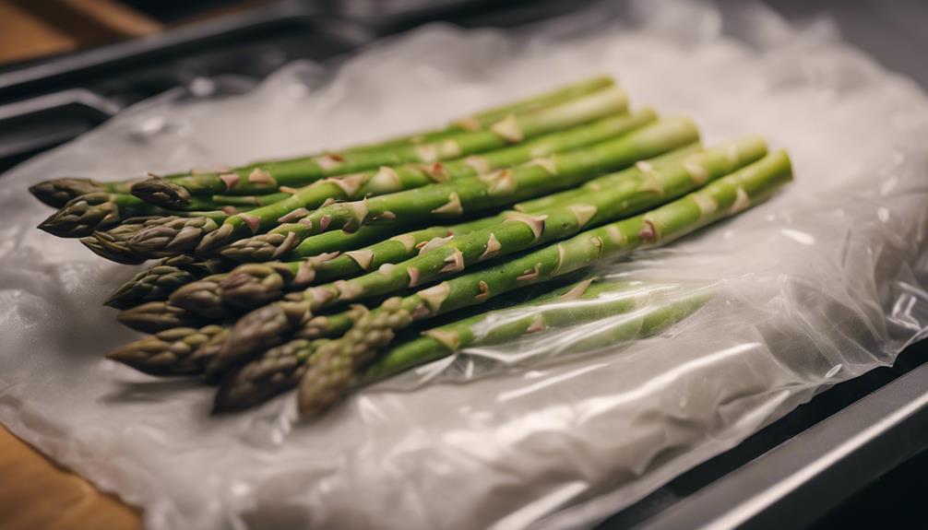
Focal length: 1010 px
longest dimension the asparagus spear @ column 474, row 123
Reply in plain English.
Roughly 7.3 inches.

